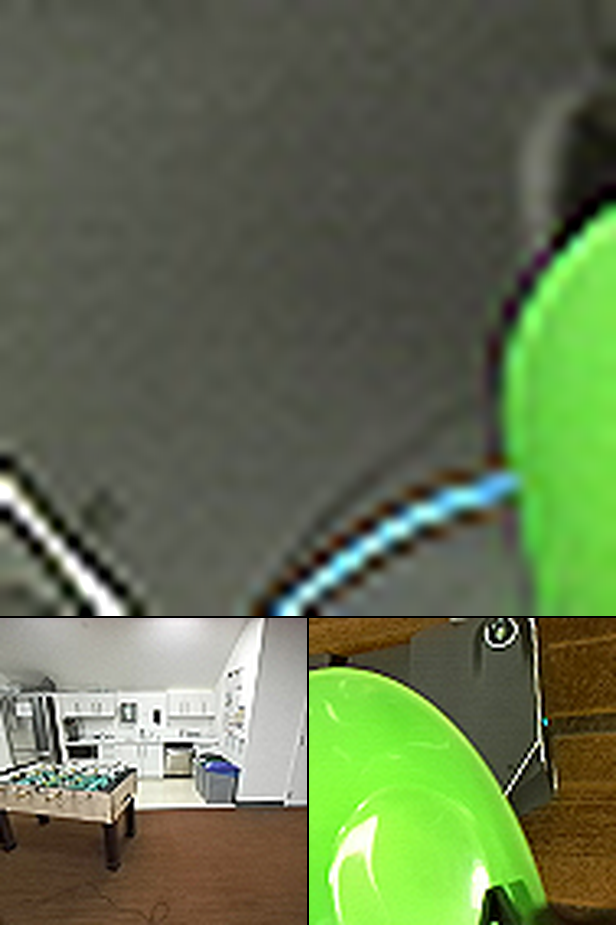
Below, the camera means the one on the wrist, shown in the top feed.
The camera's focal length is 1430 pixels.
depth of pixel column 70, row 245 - 422 mm
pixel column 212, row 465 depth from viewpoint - 417 mm
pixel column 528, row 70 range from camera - 452 mm
